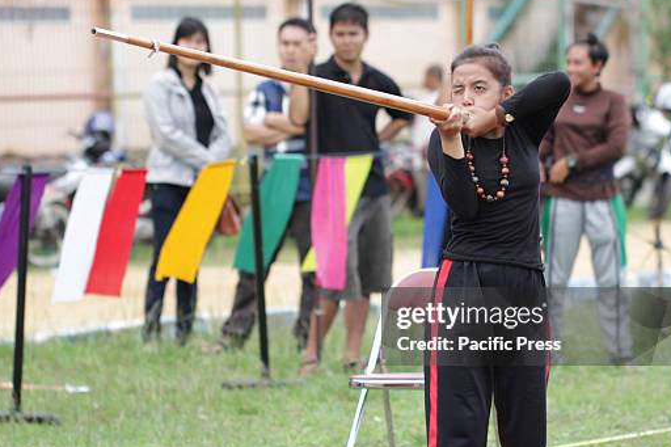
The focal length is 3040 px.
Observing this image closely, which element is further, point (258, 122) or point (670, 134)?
point (670, 134)

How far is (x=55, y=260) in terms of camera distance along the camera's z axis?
2749cm

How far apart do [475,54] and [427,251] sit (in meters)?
7.51

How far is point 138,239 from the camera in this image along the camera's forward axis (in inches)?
1169

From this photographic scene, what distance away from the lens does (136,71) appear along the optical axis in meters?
32.8

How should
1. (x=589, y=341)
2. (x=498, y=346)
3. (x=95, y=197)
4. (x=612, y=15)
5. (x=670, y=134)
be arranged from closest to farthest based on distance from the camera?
(x=498, y=346)
(x=95, y=197)
(x=589, y=341)
(x=670, y=134)
(x=612, y=15)

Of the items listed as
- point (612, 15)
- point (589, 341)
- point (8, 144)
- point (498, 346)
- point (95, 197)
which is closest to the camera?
point (498, 346)

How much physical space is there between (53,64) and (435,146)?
22.2m

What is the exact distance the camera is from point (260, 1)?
3199 cm

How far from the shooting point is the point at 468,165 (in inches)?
368

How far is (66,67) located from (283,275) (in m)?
6.54

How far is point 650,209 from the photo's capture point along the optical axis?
3288cm

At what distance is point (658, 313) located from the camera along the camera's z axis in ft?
59.6

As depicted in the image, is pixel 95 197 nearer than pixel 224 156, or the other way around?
pixel 95 197

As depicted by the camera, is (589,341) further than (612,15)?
No

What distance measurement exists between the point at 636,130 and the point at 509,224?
27.9m

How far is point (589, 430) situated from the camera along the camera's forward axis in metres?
14.1

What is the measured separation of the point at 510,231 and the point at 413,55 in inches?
1008

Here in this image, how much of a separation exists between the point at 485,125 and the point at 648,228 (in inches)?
919

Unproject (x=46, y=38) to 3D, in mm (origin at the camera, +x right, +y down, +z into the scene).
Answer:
(-2942, -1882, 30969)

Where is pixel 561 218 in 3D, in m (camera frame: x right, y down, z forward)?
(1.34, -0.03, 18.00)

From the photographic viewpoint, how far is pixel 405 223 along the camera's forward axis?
3335cm

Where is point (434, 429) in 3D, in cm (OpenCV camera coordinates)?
(31, 64, 947)
